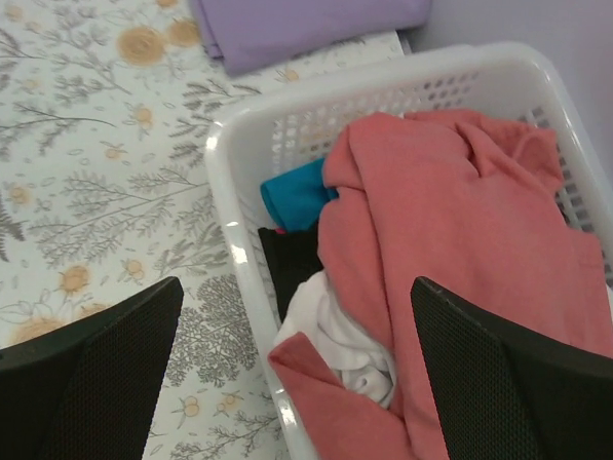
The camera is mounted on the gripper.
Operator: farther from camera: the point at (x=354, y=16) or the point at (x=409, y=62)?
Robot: the point at (x=354, y=16)
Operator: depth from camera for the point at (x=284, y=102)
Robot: 25.6 cm
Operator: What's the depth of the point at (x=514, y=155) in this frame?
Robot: 29.9 cm
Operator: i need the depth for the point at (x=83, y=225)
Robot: 31.7 cm
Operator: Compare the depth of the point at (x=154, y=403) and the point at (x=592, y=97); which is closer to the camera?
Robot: the point at (x=154, y=403)
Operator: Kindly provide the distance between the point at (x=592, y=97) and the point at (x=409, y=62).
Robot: 13.5 cm
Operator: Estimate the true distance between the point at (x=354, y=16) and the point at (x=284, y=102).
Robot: 17.7 cm
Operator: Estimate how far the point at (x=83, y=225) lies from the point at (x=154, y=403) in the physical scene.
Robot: 24.2 cm
